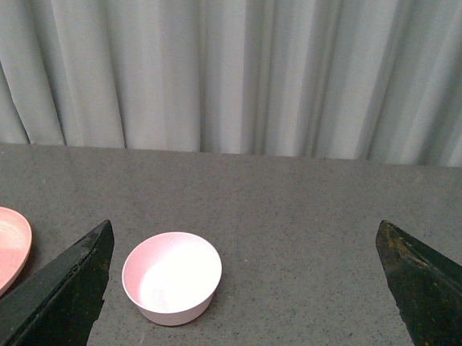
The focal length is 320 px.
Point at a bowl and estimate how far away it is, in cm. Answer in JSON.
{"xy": [172, 273], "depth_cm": 44.5}
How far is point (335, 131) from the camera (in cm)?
72.9
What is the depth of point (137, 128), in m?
0.741
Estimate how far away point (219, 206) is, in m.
0.569
